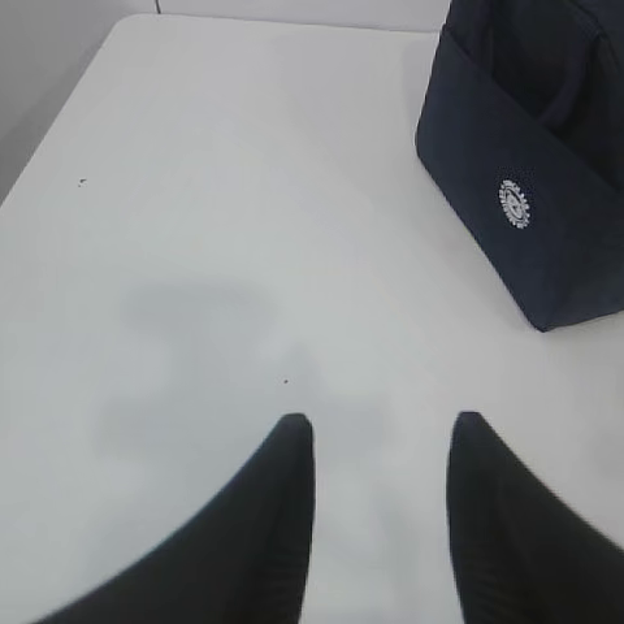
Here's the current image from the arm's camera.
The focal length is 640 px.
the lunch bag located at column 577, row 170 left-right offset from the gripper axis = 98 millimeters right.
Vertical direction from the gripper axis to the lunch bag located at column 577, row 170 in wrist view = Up.
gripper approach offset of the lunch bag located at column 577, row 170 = 213 millimeters.
